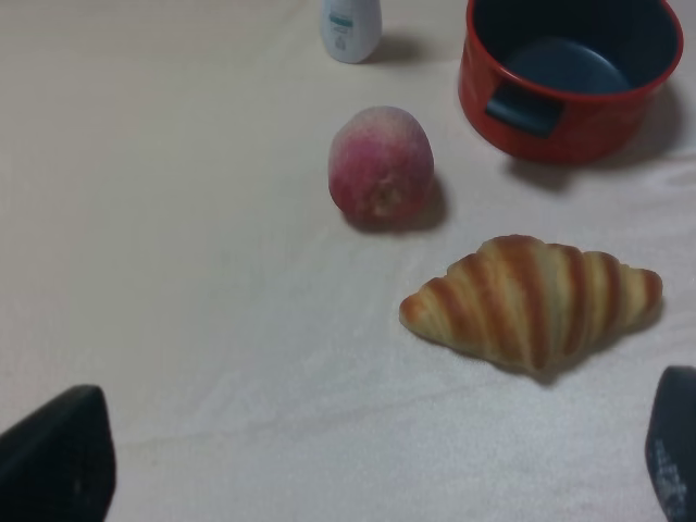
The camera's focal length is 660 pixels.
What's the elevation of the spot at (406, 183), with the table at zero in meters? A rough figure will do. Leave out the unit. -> 0.05
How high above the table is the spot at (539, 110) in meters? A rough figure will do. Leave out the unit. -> 0.06
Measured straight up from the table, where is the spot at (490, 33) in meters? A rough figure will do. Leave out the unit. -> 0.02
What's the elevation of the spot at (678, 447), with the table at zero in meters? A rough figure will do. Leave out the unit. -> 0.26
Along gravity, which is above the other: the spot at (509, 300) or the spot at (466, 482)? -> spot at (509, 300)
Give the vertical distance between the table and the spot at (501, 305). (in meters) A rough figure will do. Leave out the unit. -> 0.04
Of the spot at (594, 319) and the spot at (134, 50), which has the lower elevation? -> spot at (134, 50)
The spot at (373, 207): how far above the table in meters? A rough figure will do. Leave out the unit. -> 0.03
